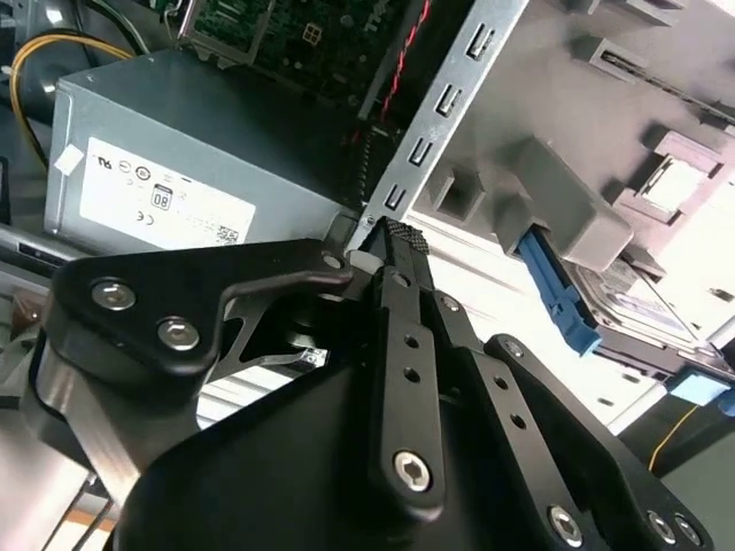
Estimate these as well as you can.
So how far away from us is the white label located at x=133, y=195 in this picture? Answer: approx. 21.3 cm
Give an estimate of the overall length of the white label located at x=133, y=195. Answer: approx. 7.7 cm
